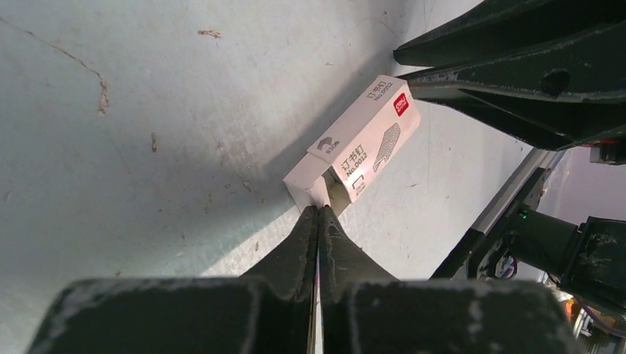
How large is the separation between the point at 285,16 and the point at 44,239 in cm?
10.0

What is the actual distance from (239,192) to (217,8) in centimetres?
6.3

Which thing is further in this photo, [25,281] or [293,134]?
[293,134]

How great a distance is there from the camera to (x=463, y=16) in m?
0.139

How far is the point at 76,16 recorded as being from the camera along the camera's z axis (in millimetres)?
84

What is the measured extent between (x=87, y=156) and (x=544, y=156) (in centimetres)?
52.9

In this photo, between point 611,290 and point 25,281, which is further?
point 611,290

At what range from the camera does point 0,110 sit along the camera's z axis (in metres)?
0.081

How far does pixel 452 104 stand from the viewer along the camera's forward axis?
0.165 meters

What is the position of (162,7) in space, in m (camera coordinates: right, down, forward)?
(-0.041, -0.046, 0.097)

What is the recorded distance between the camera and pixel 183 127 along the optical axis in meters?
0.112

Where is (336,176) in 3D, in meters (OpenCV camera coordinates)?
(0.010, 0.000, 0.146)

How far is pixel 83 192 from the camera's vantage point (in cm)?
9.8

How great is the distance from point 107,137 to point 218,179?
38 millimetres

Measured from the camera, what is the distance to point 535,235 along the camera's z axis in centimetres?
38.9

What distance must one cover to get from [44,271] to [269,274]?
0.066 metres

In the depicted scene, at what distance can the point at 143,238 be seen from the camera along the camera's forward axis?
0.373 feet

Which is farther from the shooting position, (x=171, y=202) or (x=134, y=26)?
(x=171, y=202)

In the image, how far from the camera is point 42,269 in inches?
3.80

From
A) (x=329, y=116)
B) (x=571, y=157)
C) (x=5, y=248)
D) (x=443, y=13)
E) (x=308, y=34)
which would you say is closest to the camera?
(x=5, y=248)

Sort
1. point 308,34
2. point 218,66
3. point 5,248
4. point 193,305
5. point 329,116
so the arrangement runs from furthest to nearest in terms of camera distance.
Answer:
point 329,116
point 308,34
point 218,66
point 5,248
point 193,305

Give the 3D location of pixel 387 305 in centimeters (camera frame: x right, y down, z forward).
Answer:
(0.7, 1.2, 3.2)

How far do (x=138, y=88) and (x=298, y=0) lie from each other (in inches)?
2.54
